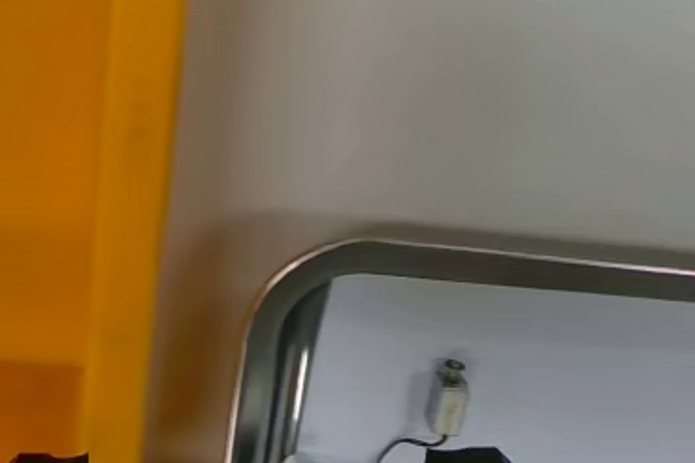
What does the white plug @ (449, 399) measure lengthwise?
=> approx. 2.8 centimetres
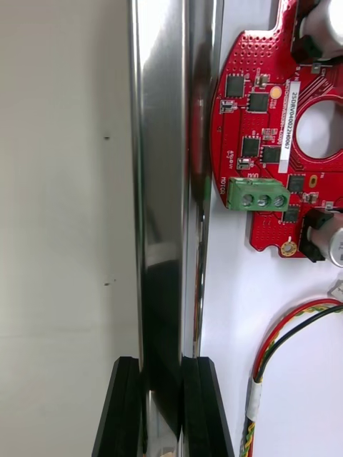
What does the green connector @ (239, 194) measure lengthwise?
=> approx. 2.4 centimetres
